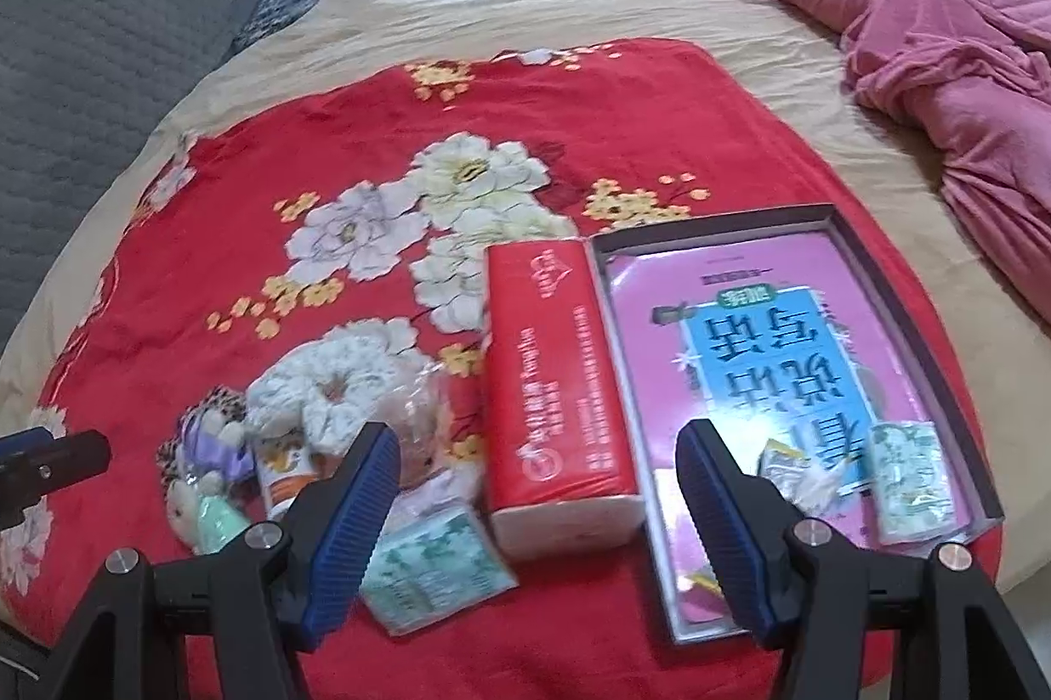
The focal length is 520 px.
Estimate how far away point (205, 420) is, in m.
0.309
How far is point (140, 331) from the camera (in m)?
0.434
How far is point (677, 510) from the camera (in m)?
0.285
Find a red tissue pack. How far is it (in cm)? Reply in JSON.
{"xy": [558, 452], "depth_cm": 23.8}
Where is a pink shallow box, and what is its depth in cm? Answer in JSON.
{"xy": [761, 322], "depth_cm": 36.7}
